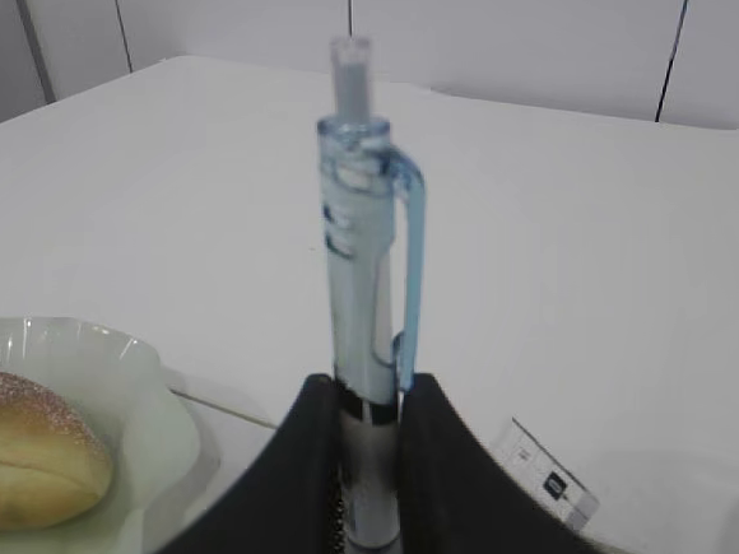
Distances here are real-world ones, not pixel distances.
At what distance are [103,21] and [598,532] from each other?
1.027m

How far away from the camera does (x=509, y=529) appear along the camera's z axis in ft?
0.232

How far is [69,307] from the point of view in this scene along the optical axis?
1.438 feet

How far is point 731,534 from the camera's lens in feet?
0.938

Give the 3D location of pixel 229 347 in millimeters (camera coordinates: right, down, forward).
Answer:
(-89, 44, 399)

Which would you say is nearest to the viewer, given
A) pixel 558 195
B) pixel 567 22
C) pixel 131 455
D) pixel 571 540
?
pixel 571 540

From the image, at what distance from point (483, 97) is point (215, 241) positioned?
450mm

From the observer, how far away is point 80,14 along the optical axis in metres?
1.009

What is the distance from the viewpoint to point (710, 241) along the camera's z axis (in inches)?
19.49

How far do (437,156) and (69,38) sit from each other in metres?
0.753

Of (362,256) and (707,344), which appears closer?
(362,256)

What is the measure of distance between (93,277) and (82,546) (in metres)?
0.235

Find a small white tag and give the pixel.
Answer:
(547, 474)

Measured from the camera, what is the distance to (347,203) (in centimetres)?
9.1

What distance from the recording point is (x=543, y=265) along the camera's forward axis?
0.471 meters

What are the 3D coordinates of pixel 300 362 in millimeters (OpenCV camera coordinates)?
(-43, 53, 386)

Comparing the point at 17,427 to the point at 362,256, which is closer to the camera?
the point at 362,256

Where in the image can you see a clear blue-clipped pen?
(367, 299)

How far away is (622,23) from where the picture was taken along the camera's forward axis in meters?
0.692
